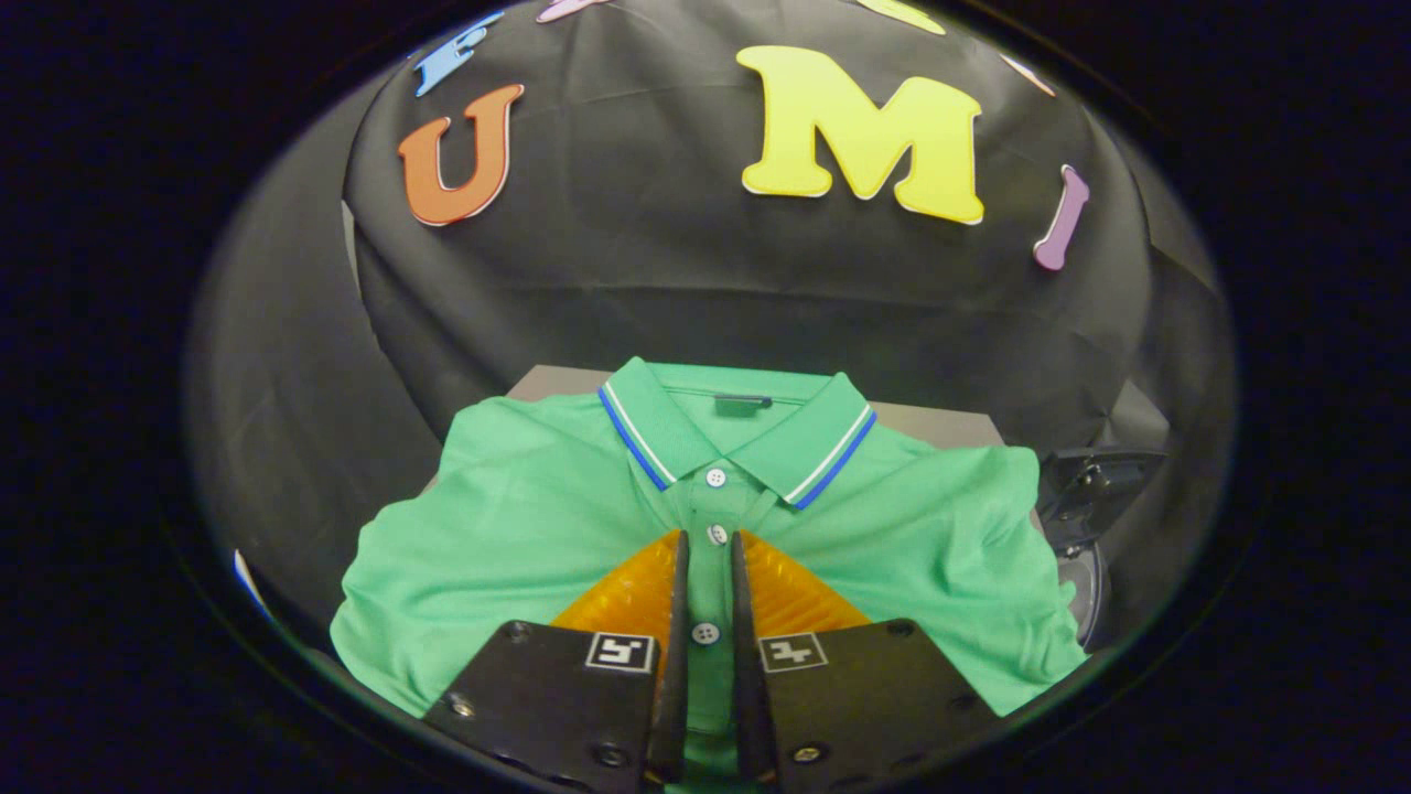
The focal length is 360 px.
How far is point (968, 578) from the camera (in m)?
0.102
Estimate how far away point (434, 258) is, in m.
0.444
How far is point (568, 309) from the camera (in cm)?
52.6
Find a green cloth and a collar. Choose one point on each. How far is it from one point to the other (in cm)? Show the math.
Green cloth: at (575, 475), depth ≈ 15.7 cm
Collar: at (796, 455), depth ≈ 15.7 cm
Difference across the image ≈ 10.4 cm
Depth difference = 15.7 − 15.7 = 0.0 cm
Straight-line distance = √(difference across the image² + depth difference²) = √(10.4² + 0.0²) = 10.4 cm
